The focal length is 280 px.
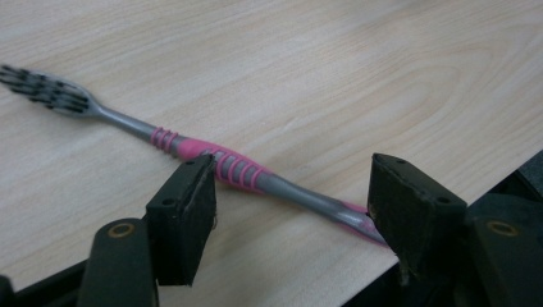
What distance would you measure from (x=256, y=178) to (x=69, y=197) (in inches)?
2.87

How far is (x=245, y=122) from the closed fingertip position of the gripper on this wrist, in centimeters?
3.3

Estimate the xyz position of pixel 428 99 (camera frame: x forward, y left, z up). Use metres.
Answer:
(0.150, -0.085, 0.030)

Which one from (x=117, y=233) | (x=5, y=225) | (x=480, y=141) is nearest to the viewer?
(x=117, y=233)

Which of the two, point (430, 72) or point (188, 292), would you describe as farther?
point (430, 72)

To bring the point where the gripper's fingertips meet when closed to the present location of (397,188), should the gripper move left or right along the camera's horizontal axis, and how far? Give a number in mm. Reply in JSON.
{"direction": "right", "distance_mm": 27}

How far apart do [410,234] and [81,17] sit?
0.502 ft

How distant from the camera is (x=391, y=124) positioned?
0.142 meters

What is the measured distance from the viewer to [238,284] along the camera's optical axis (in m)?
0.113

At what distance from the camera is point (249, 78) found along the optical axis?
0.430 ft

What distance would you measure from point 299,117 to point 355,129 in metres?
0.029

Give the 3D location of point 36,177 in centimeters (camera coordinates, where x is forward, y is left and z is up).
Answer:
(10.6, 9.0, -0.9)

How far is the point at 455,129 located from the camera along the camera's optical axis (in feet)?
0.492

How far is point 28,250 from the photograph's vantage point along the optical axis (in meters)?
0.101

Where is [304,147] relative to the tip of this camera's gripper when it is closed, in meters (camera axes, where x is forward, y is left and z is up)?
(0.017, -0.006, 0.010)

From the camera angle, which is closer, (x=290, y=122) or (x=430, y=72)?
(x=290, y=122)

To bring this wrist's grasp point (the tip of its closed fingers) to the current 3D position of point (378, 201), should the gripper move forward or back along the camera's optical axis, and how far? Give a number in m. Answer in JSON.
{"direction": "back", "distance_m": 0.023}

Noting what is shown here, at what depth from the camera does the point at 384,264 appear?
127 millimetres

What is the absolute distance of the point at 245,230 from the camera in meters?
0.118

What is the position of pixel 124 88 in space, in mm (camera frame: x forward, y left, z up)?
(119, 63, 28)

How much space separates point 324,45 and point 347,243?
0.324 ft

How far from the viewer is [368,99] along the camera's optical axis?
0.467 feet

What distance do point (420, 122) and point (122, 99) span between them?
14.5cm

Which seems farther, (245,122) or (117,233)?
(245,122)

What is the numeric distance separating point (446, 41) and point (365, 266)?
136 mm

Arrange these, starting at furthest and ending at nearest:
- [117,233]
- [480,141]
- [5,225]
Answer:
[480,141], [5,225], [117,233]

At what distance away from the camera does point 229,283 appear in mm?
113
